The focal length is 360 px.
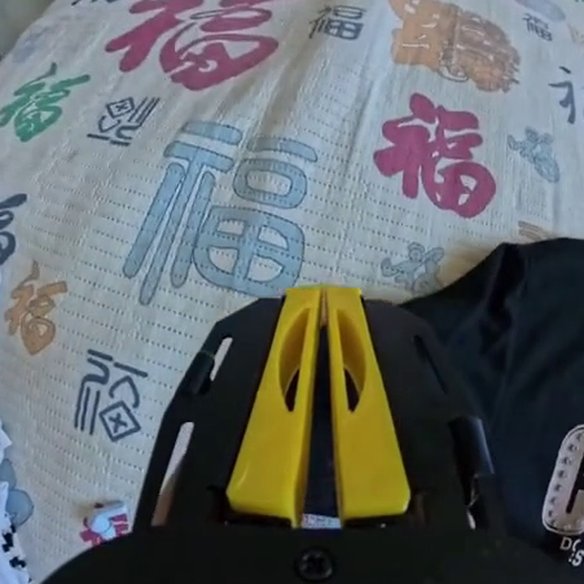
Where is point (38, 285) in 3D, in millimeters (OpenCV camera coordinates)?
(-248, -5, 309)

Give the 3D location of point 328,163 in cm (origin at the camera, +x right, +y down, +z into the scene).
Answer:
(3.4, -12.5, 34.1)

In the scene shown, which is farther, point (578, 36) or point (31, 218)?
point (578, 36)

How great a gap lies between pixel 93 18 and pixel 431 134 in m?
0.499

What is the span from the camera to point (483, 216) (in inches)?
13.54

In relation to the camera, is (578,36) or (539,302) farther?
(578,36)

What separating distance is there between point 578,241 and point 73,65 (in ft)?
2.171

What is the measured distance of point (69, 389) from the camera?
0.957 feet

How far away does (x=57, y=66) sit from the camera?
0.374 metres

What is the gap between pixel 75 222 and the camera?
0.321 m

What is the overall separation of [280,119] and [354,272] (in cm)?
16.9

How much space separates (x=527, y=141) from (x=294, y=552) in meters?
0.486

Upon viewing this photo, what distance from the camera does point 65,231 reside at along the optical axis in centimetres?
31.9

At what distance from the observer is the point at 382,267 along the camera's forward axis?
0.328 meters

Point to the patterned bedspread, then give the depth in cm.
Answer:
(255, 71), 35.9 cm

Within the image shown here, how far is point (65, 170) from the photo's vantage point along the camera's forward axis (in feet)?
1.098

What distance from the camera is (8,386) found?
29.1cm
